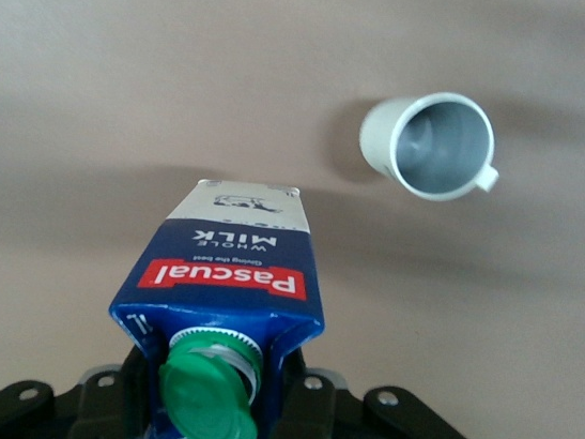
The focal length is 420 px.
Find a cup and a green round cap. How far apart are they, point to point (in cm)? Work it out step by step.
Cup: at (431, 142), depth: about 40.9 cm
Green round cap: at (203, 393), depth: about 12.2 cm
Offset in the image plane: about 22.9 cm
Depth offset = 40.9 - 12.2 = 28.7 cm
Distance = sqrt(offset in the image plane^2 + depth offset^2) = sqrt(22.9^2 + 28.7^2) = 36.7 cm
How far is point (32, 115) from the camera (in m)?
0.401
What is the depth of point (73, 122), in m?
0.403
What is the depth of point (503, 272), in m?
0.453
